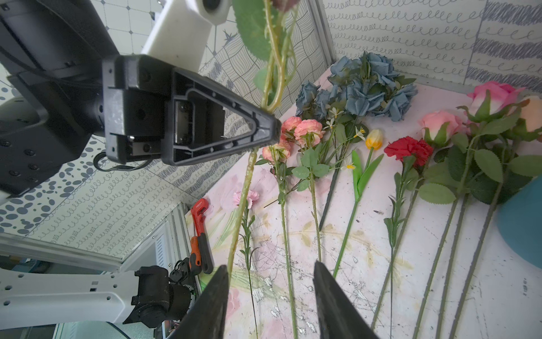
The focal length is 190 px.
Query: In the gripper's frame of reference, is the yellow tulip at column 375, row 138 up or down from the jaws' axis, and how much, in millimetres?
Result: down by 43 mm
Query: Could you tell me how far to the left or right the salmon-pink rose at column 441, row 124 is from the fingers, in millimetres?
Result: right by 303 mm
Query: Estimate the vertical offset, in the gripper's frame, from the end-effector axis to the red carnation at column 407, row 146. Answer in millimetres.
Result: down by 33 mm
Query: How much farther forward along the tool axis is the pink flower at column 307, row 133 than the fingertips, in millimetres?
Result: 397 mm
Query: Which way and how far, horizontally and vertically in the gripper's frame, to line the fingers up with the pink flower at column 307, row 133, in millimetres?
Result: right by 95 mm, then down by 56 mm
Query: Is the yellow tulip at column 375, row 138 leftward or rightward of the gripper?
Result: right
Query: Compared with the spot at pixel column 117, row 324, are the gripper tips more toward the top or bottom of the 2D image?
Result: top
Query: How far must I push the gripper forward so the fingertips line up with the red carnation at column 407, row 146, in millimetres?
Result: 254 mm
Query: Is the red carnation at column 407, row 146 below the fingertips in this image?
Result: no
